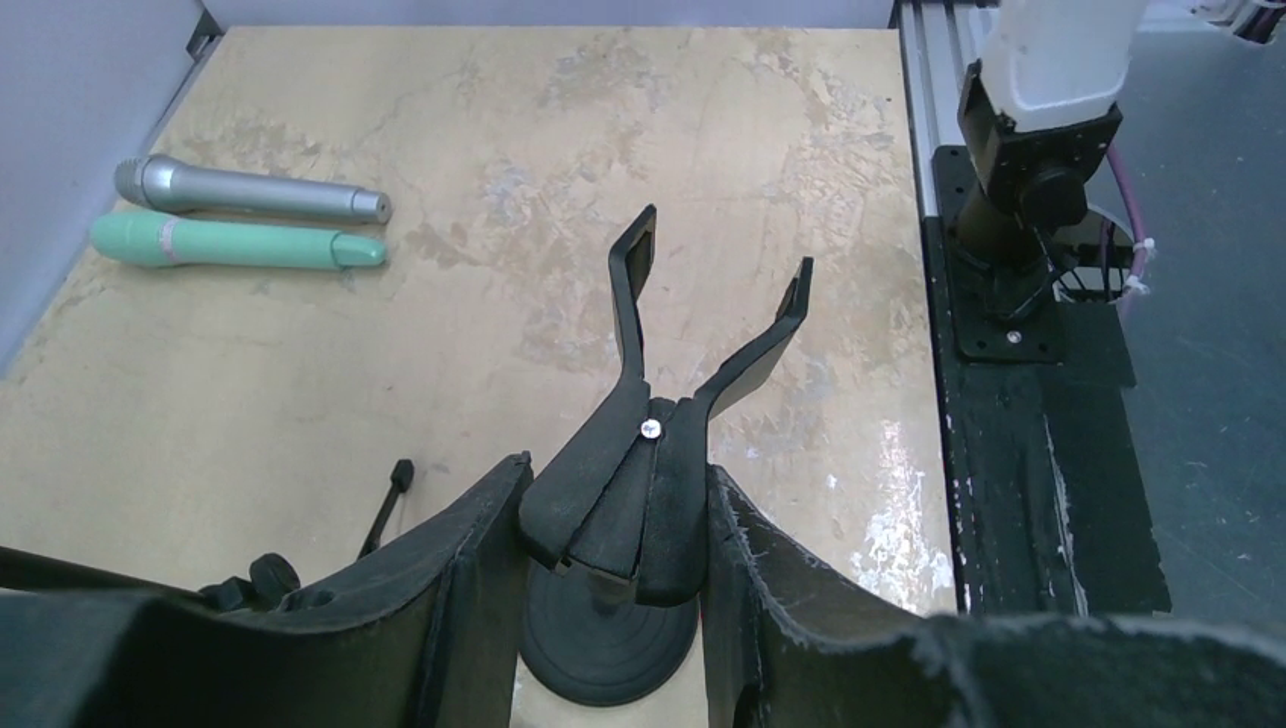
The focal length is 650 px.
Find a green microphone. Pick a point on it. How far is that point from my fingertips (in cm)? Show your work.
Where the fingertips would meet: at (617, 477), depth ≈ 14.8 cm
Green microphone: at (149, 238), depth ≈ 51.9 cm
Ahead = object depth − fingertip depth = 51.9 − 14.8 = 37.1 cm
Right of the fingertips ≈ -39.8 cm
Down from the fingertips ≈ -13.0 cm
Distance = √(ahead² + right² + down²) = √(37.1² + (-39.8)² + (-13.0)²) = 55.9 cm
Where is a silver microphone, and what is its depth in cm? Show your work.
Position in the image: (167, 185)
Opposite edges: (114, 175), (386, 219)
Size in the image = √((386 − 114)² + (219 − 175)²) = 276 px
True size ≈ 23.1 cm
Distance = focal length × true size / size in the image = 650 × 23.1 / 276 = 54.4 cm
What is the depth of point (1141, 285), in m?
0.462
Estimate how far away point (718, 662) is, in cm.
9.9
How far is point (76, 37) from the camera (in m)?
0.575
